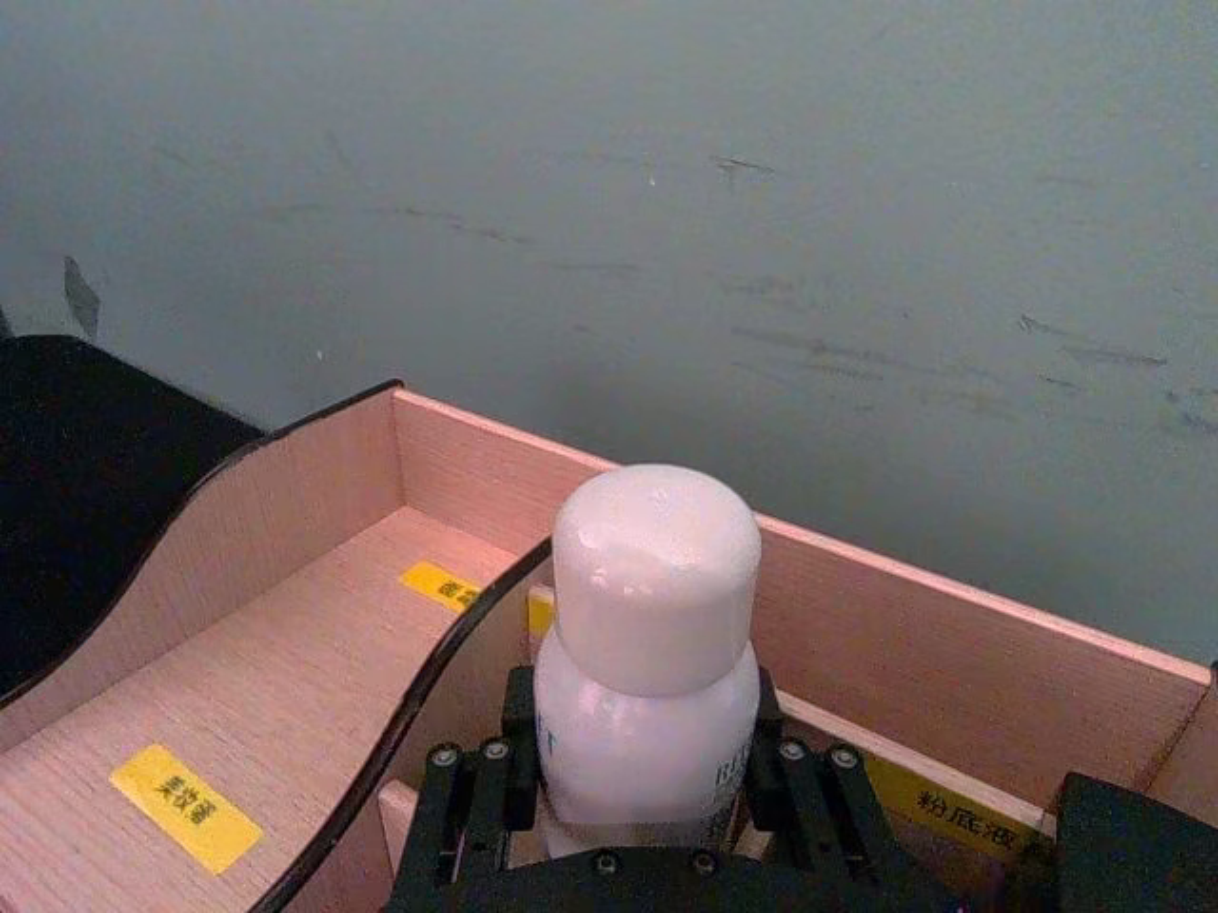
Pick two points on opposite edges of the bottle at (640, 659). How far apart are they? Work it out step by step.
Physical size ≈ 3.9 cm
Edge pixels: (537, 659), (756, 661)
Size in the image = √((756 - 537)² + (661 - 659)²) = 219 px
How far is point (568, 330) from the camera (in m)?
0.343
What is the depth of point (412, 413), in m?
0.292
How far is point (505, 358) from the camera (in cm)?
37.5
